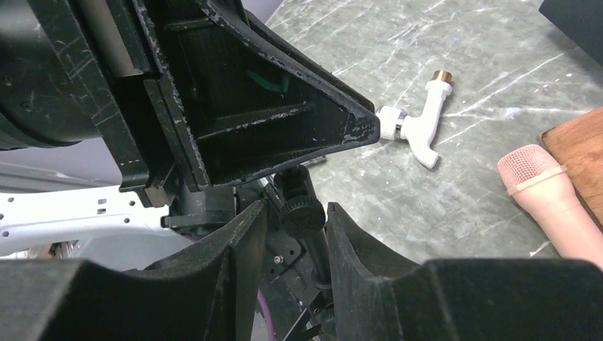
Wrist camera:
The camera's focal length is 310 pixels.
Q: Tapping the wooden board near (572, 141) on its right edge sends it which way, away from the centre or toward the centre of the image?
A: toward the centre
Q: If someone looks at a mirrored copy of this photo, which side, left or right, should they search for the wooden board near (572, 141)?
A: left
Q: Were the microphone near (537, 180) moved across to the gripper's other side, would it appear right of the gripper in the image?
A: no
